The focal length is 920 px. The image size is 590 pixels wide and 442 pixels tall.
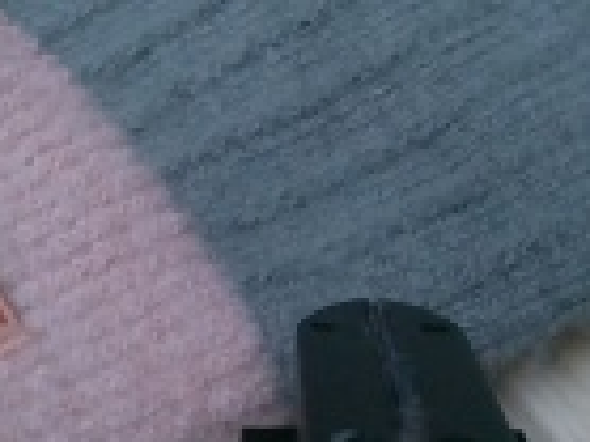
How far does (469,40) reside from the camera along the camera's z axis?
0.14m

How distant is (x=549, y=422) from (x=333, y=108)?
52mm

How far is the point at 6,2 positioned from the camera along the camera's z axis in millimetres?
149

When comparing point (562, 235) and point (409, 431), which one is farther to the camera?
point (562, 235)

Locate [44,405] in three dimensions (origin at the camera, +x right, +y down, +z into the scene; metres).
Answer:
(-0.032, 0.024, 0.116)

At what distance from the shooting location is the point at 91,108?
136 millimetres

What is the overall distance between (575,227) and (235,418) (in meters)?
0.05

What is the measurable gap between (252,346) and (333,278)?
0.044 ft

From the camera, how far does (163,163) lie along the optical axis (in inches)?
5.14

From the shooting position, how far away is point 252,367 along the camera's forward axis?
10.1 centimetres

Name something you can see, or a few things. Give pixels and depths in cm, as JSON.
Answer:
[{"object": "glove", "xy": [401, 74], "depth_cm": 13.5}]

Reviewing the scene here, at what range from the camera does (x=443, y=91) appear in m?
0.13

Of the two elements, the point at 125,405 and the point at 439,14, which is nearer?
the point at 125,405

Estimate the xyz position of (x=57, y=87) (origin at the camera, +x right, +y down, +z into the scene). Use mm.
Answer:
(-35, -20, 138)

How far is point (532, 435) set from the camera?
0.386 feet

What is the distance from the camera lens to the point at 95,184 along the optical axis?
130 mm

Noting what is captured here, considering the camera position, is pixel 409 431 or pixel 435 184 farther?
pixel 435 184
